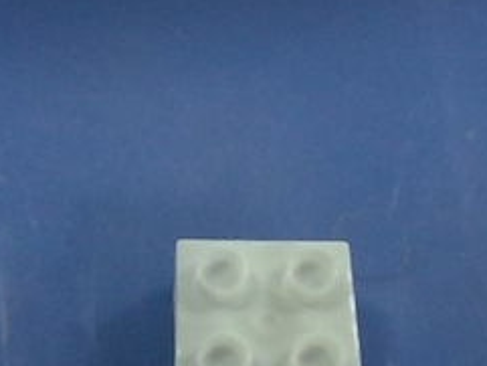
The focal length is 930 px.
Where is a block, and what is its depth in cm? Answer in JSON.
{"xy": [267, 332], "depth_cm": 16.3}
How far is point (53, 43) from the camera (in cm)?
21.7
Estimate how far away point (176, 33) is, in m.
0.221
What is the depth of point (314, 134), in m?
0.209
